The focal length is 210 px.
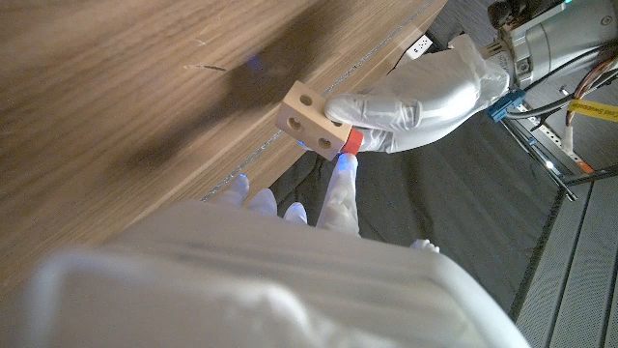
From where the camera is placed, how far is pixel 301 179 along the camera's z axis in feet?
2.09

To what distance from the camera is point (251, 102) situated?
243 mm

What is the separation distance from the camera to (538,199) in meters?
0.81

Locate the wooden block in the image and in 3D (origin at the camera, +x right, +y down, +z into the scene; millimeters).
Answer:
[311,119], at (-1, -47, 174)

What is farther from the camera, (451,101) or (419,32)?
(419,32)

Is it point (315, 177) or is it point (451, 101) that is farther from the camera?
point (315, 177)

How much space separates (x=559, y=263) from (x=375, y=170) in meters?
1.33

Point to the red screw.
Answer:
[354,141]

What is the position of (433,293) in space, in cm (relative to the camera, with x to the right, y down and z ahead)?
(3.2, 2.7, 5.7)

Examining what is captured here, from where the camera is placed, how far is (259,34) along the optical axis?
18.1cm

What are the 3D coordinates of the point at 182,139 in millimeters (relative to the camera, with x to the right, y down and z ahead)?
(-120, -35, 198)

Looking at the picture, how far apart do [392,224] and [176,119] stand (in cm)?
62.9

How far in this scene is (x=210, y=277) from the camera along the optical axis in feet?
0.18

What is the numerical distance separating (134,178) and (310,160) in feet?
1.63

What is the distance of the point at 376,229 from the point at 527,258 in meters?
0.57

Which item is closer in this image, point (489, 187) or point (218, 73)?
point (218, 73)

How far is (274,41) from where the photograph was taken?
0.20 meters

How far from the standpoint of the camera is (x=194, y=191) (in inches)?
11.32

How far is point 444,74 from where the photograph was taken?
0.18 m
